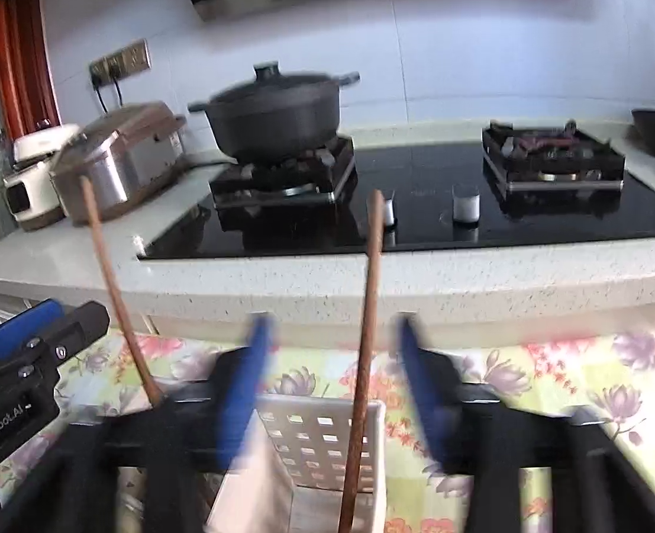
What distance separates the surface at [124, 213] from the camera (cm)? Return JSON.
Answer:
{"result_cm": 69.3}
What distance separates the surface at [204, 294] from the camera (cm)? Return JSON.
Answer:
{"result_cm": 38.3}
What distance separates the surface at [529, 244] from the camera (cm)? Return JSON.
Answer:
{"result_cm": 35.5}
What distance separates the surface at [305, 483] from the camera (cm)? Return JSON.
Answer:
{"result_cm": 23.8}
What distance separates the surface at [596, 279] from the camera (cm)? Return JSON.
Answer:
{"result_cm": 28.2}
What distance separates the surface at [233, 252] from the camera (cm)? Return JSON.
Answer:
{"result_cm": 44.9}
